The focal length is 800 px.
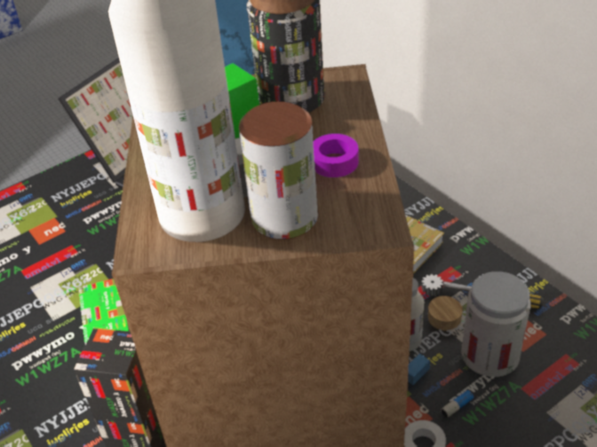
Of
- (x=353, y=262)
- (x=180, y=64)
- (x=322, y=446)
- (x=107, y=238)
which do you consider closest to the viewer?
(x=180, y=64)

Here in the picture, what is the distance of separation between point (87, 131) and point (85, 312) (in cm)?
43.2

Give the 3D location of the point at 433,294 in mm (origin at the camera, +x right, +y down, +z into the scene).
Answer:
(218, 115, 1292)

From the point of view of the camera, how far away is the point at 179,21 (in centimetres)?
63.1

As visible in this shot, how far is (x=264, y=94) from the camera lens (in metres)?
0.918

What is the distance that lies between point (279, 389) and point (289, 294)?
0.159 m

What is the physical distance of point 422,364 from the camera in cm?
116.7

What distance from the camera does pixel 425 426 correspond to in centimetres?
109.5

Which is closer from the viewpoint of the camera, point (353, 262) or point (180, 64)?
point (180, 64)

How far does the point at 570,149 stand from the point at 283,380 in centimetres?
70.8

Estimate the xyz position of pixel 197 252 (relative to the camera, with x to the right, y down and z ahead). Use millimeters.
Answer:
(-98, 28, 776)

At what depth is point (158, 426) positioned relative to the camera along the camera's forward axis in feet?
3.610

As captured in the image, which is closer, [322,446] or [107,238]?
[322,446]

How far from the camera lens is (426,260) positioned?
1352 millimetres

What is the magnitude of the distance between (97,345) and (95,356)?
1.7cm

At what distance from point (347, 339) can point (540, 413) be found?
0.419 metres

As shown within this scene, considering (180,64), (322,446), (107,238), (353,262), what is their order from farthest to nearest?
(107,238) → (322,446) → (353,262) → (180,64)

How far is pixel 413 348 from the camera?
47.71 inches

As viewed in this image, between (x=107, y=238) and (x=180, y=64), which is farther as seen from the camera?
(x=107, y=238)

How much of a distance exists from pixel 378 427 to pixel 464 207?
77.2cm

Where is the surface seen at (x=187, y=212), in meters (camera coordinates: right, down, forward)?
(-0.106, -0.011, 0.760)

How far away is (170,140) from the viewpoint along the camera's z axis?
703mm

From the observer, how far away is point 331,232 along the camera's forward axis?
0.784 m
